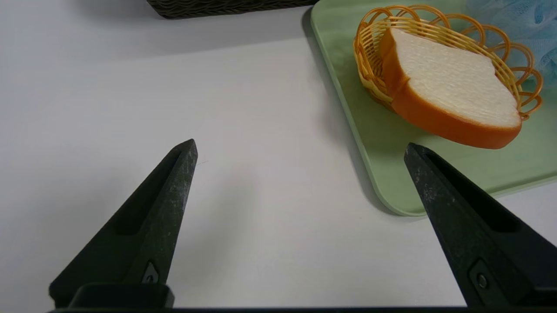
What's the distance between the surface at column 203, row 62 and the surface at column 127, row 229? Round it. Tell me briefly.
Approximately 25 centimetres.
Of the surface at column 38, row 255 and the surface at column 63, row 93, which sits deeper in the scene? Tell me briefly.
Farther: the surface at column 63, row 93
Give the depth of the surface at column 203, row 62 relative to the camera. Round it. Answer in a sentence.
The surface at column 203, row 62 sits about 29 centimetres away.
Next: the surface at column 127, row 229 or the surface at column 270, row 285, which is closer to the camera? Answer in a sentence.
Pretty sure it's the surface at column 127, row 229.
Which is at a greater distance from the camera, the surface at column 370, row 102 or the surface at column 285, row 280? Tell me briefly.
The surface at column 370, row 102, I'd say.
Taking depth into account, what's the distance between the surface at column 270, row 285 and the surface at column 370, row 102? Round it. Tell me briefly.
Estimated: 20 centimetres.
